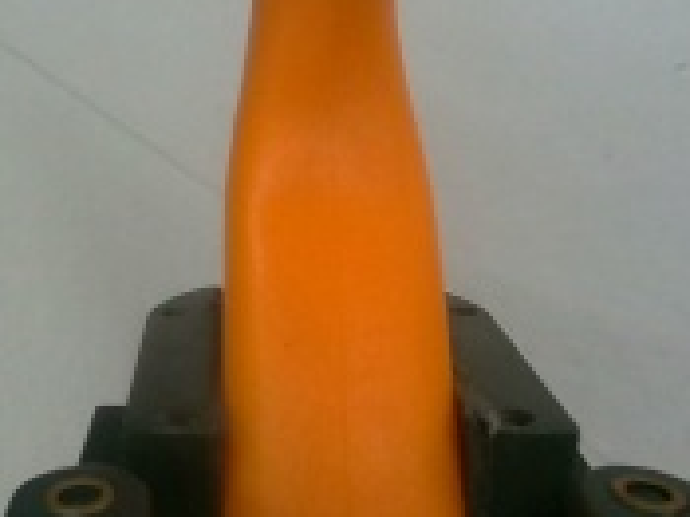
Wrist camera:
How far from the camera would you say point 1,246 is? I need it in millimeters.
222 millimeters
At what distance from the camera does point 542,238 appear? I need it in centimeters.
19.8 centimeters
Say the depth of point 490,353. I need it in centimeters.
9.3 centimeters
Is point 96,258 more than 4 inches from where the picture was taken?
Yes
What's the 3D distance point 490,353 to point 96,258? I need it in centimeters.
14.6 centimeters
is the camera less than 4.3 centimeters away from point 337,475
No
